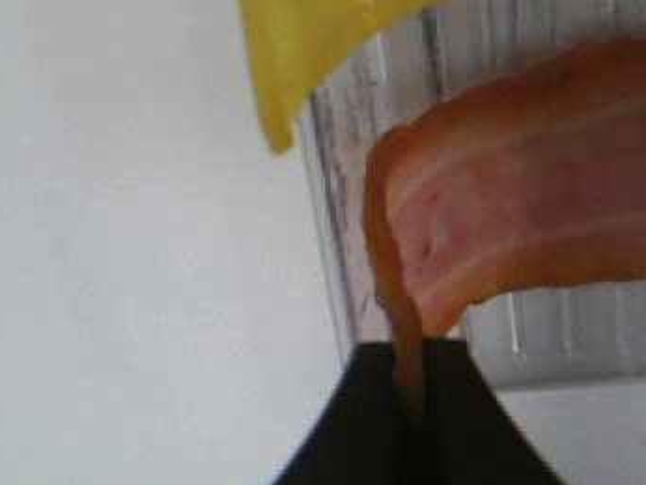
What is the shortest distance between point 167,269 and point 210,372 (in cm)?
2.5

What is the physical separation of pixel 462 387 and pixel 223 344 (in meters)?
0.10

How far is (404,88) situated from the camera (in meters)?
0.17

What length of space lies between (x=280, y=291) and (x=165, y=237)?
2.5cm

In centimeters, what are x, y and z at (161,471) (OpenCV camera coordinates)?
(-3.5, 5.0, 21.5)

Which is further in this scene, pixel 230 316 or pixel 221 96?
pixel 230 316

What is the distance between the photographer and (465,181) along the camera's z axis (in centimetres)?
16.4

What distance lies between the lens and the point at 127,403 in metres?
0.21

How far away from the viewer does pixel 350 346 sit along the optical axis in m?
0.19

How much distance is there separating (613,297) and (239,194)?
77mm

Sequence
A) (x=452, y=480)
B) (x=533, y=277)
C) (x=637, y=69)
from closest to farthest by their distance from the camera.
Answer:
1. (x=452, y=480)
2. (x=637, y=69)
3. (x=533, y=277)

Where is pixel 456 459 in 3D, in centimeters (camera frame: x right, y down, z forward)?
(1.3, 2.0, 8.8)

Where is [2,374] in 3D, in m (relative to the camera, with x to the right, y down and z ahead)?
(-0.067, 0.027, 0.207)

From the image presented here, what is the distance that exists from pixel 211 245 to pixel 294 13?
3.42 inches

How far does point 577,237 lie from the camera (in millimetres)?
171

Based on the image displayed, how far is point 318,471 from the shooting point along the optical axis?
0.09 metres

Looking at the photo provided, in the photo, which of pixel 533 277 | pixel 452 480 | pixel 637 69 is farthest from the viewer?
pixel 533 277

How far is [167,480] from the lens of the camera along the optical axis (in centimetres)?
21.6

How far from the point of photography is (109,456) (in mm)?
214

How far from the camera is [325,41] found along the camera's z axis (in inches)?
4.53

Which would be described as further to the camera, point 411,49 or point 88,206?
point 88,206
